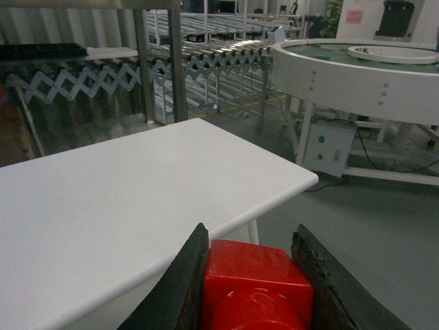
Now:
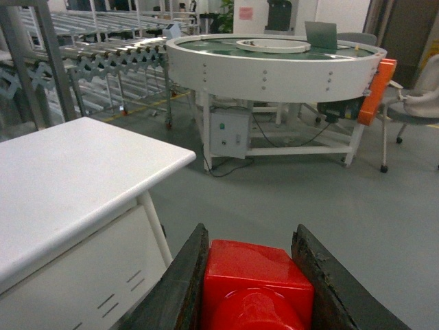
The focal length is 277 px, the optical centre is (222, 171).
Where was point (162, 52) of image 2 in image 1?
[265, 55]
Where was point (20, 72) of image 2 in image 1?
[143, 69]
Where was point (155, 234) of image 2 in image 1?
hidden
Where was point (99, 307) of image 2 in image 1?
hidden
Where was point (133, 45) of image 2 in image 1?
[237, 46]
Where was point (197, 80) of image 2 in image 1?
[302, 88]
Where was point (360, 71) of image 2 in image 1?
out of view
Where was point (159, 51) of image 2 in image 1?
[262, 54]
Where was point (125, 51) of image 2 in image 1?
[230, 52]
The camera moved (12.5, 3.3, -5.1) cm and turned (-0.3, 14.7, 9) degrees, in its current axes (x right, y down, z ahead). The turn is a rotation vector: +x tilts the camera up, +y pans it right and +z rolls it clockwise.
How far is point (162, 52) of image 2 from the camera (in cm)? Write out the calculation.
Match in image 1: (265, 55)
Lens distortion: small
Without the rotation = (265, 55) rotated by (0.3, -14.7, -9) degrees = (175, 53)
Shift in x = 175 - 162 = 13 px
Pixels from centre = 175 - 222 = -47 px
Depth = (focal length · move right - pixels from centre · move ahead) / shift = (277 · 12.5 - (-47) · (-5.1)) / 13 = (3462.5 - 239.7) / 13 = 3222.8 / 13 = 247.9 cm
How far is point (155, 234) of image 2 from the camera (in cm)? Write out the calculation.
Match in image 1: hidden, so can't triangulate
Depth ≈ 84.4 cm
